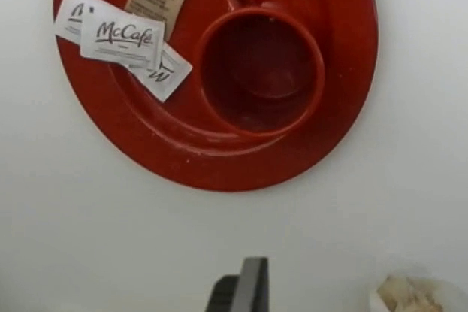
For grasp planning: is the width of the cup less than 6 inches? Reply YES or NO. YES
Taking the red plate near [173, 138] as the reference point, is the cup to the right or to the left in the picture? right
Which vertical direction in the frame gets the red plate near [173, 138] over to the cup? up
